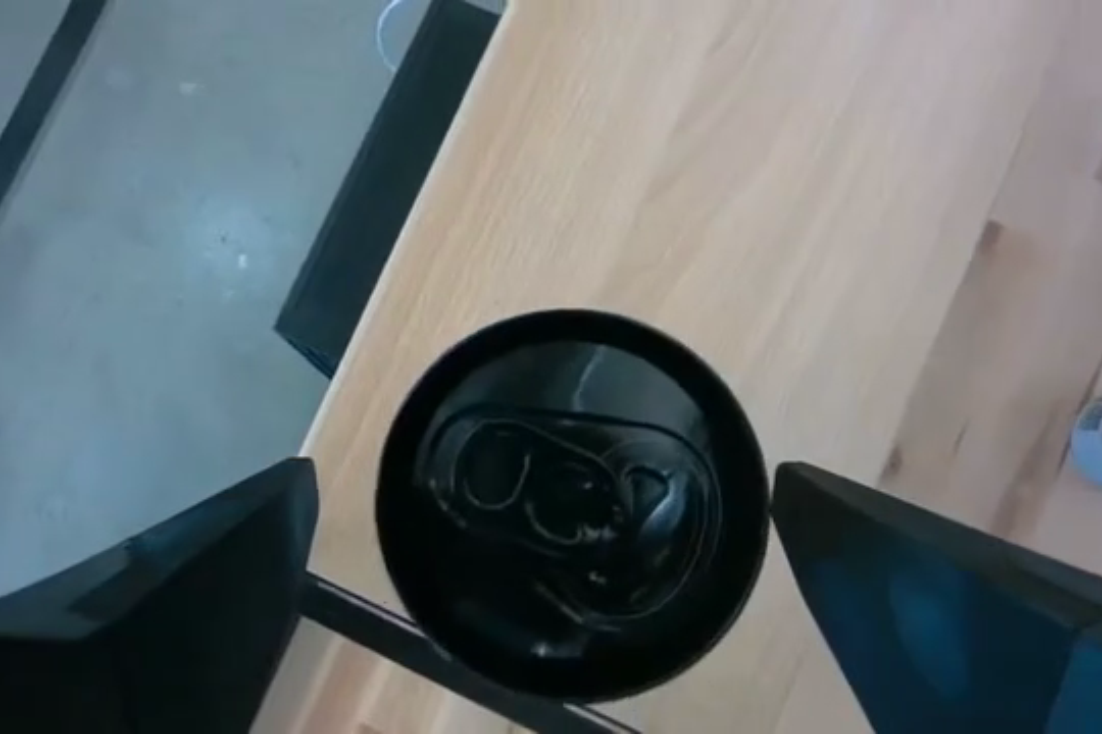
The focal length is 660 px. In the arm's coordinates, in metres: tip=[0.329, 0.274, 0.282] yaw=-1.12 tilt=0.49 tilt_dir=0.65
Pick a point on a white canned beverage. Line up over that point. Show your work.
White canned beverage: at (1096, 437)
Where the gripper would land: (555, 474)
Offset right in the picture ≈ 0.289 m
Offset up in the picture ≈ 0.016 m
Picture right, in the arm's axes = (cos(yaw), sin(yaw)) = (cos(-1.12), sin(-1.12)) = (0.436, -0.900)
Picture up, in the arm's axes = (-sin(yaw), cos(yaw)) = (0.900, 0.436)
Move = offset right × picture right + offset up × picture up = 0.289 × (0.436, -0.900) + 0.016 × (0.900, 0.436) = (0.140, -0.253) m
Goal = tip + move = (0.329, 0.274) + (0.140, -0.253) = (0.469, 0.021) m
Length of the move = √(0.140² + (-0.253)²) = 0.289 m
Lined up before the move (within 0.02 m)? 0.289 ≥ 0.02, so no
